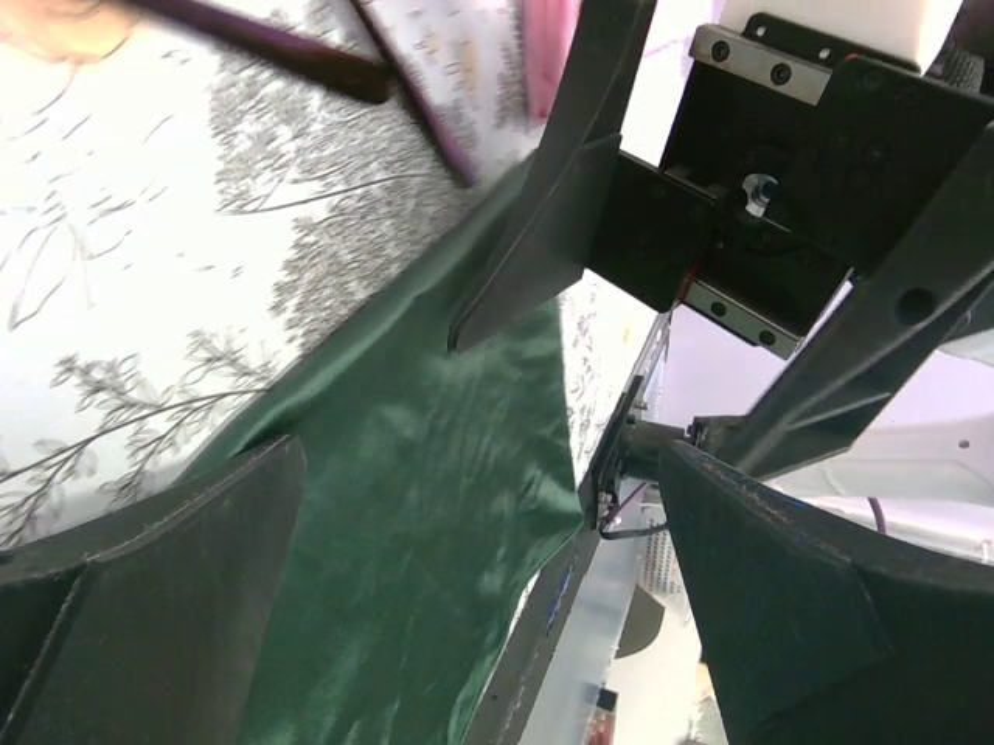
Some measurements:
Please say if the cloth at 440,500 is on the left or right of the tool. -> left
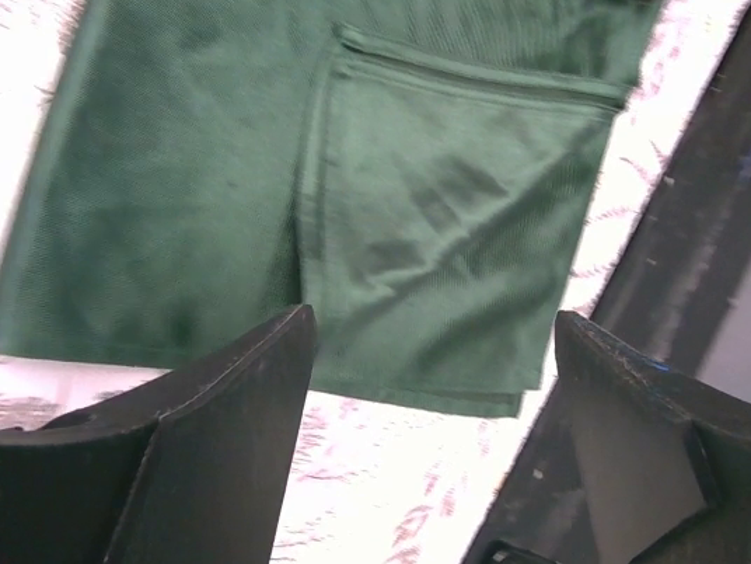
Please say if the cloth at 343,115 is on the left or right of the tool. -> left
